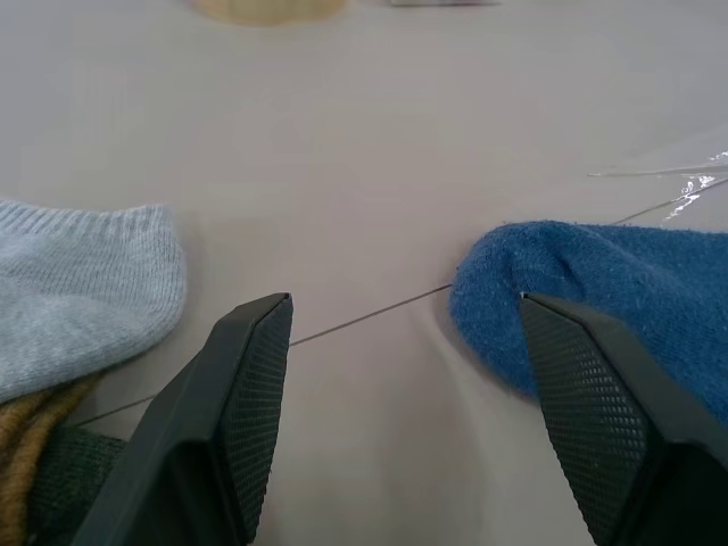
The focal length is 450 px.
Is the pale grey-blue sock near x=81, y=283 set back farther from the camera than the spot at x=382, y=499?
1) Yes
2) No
1)
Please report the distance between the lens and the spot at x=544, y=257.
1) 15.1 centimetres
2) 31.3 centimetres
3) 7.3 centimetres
1)
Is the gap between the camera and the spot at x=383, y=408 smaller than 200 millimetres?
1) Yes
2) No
1)
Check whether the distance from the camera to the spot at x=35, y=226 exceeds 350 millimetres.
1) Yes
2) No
2)
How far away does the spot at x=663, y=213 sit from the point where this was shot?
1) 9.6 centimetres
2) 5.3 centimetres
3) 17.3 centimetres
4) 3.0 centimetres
3)
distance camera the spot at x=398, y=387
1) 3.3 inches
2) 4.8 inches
2)
